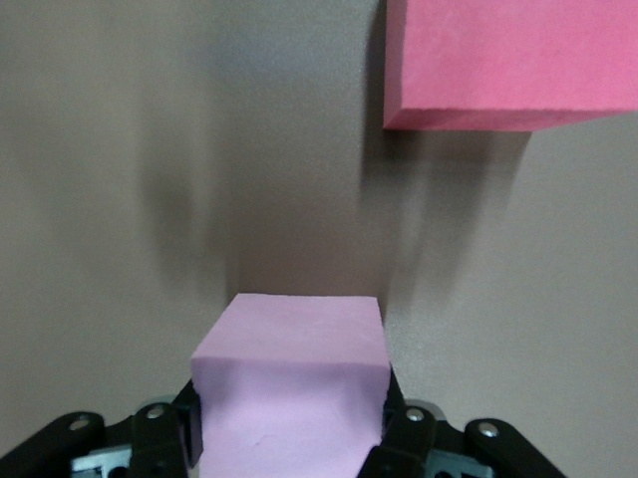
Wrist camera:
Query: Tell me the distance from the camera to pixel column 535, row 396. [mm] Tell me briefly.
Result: About 176 mm.
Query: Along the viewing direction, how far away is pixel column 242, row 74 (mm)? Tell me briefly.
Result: Roughly 158 mm from the viewpoint.
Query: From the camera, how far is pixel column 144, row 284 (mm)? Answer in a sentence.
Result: That's 181 mm.
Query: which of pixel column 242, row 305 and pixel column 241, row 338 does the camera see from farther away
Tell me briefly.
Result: Farther: pixel column 242, row 305
